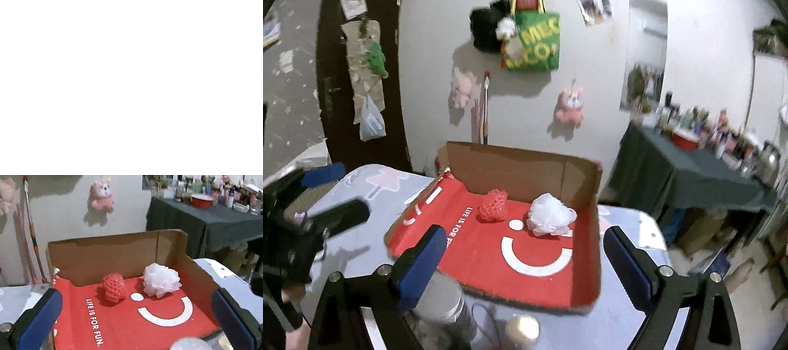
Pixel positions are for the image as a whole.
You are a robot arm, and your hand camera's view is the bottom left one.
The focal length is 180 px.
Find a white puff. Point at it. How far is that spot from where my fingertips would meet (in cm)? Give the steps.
Where the fingertips would meet: pixel (135, 285), depth ≈ 13.1 cm
White puff: pixel (160, 279), depth ≈ 42.1 cm
Forward = object depth − fingertip depth = 42.1 − 13.1 = 29.0 cm
Right of the fingertips ≈ 5.9 cm
Down from the fingertips ≈ 6.4 cm
Total distance = √(forward² + right² + down²) = √(29.0² + 5.9² + 6.4²) = 30.3 cm
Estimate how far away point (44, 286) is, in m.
0.433
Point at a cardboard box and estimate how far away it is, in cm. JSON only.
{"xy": [126, 252], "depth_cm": 46.3}
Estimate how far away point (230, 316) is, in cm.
8.0
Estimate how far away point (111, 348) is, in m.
0.286
